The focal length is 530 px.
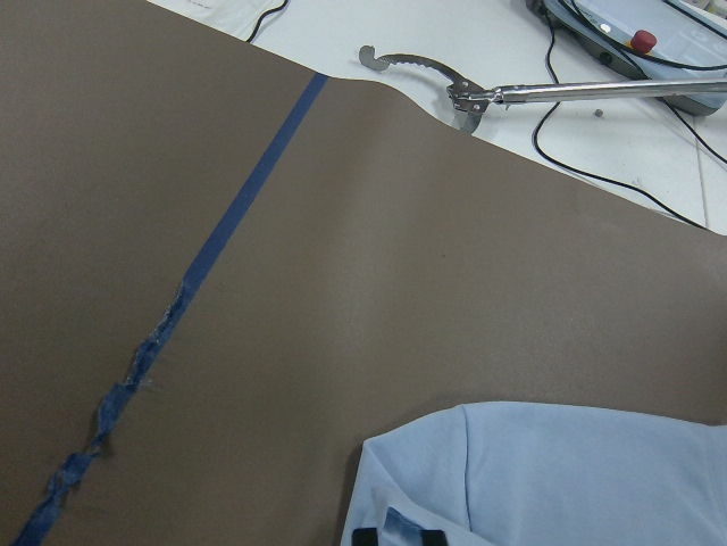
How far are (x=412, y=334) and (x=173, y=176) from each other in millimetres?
162

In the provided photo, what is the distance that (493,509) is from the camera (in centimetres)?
24.3

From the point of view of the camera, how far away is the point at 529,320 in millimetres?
307

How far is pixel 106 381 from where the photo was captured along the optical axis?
23.2 cm

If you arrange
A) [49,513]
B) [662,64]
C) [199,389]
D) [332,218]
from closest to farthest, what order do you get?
[49,513], [199,389], [332,218], [662,64]

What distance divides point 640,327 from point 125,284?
29.5 cm

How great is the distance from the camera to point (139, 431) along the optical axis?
0.224 meters

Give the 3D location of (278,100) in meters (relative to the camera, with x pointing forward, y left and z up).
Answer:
(0.355, 0.057, 0.118)

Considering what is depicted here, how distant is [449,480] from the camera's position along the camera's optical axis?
0.245m

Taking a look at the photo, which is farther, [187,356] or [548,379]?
[548,379]

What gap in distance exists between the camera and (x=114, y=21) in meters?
0.359

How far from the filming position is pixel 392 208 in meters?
0.328

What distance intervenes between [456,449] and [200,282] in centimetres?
15.1

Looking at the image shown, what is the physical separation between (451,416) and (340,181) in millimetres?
156

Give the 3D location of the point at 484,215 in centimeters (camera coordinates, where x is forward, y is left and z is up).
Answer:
(34.4, -7.8, 3.9)

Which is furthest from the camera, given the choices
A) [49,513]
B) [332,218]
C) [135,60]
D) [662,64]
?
[662,64]

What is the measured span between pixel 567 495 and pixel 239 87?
1.020 ft

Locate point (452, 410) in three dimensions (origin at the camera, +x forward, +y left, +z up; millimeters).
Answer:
(264, -44, -67)

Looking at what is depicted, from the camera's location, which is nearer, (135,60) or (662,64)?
(135,60)

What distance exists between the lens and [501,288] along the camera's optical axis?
1.033ft

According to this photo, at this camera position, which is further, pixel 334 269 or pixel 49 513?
pixel 334 269

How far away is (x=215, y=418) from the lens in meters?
0.235

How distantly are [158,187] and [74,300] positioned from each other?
0.080 m
